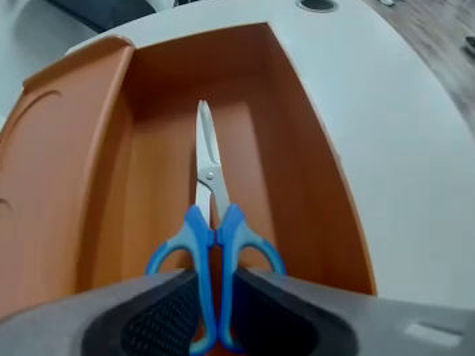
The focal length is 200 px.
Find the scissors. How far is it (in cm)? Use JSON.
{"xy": [235, 235], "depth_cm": 11.0}
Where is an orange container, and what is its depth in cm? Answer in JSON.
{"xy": [87, 183], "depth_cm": 9.4}
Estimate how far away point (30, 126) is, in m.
0.130
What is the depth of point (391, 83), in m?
0.156
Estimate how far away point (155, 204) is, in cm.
14.6
